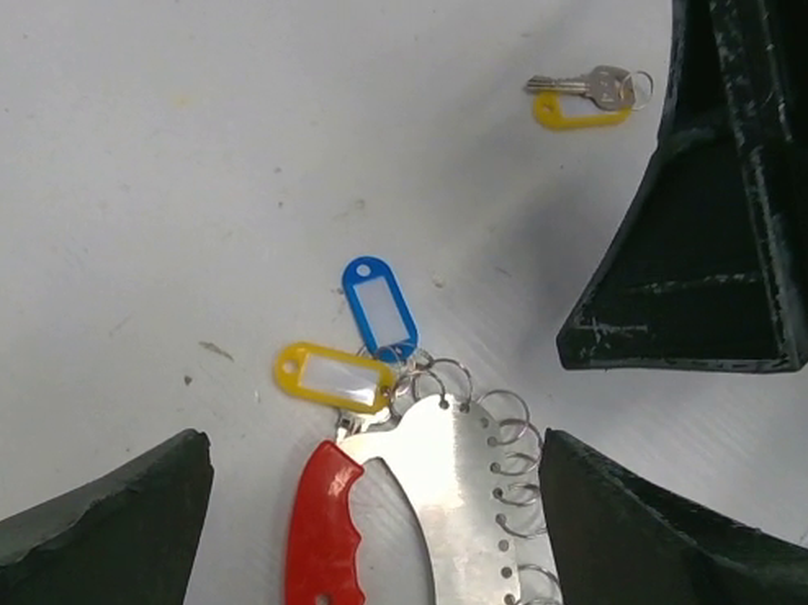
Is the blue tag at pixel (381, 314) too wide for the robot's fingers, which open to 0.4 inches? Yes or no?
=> yes
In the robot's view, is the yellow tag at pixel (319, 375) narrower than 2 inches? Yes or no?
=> yes
